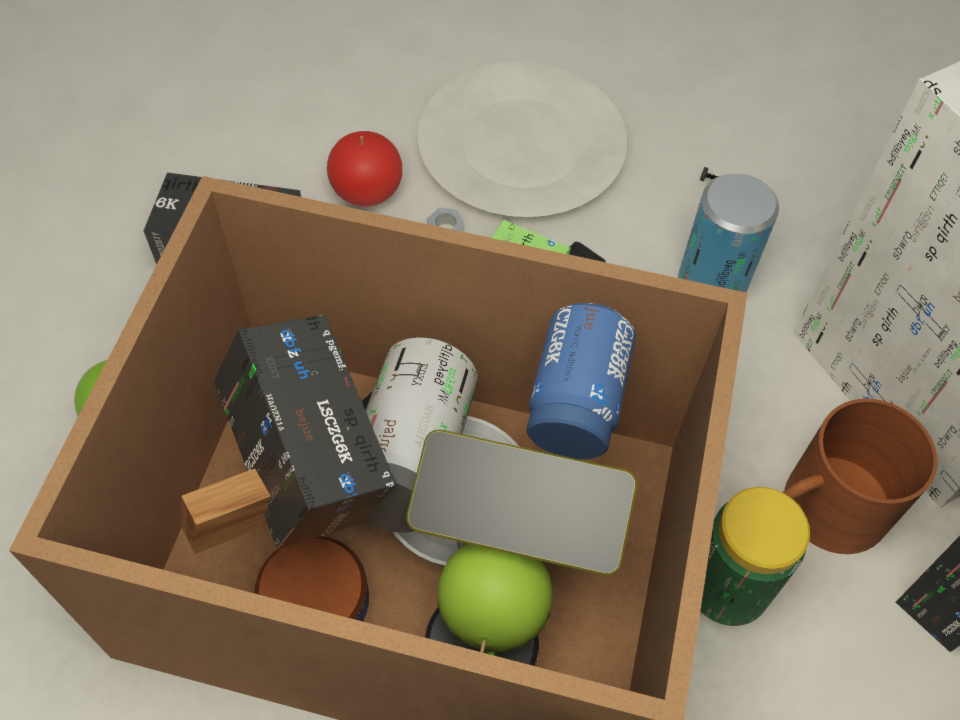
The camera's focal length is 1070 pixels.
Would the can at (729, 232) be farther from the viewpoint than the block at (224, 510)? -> Yes
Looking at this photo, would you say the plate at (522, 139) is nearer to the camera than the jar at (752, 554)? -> No
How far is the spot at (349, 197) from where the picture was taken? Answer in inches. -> 40.1in
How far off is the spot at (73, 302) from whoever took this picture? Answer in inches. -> 38.8in
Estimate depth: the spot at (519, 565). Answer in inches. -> 28.9in
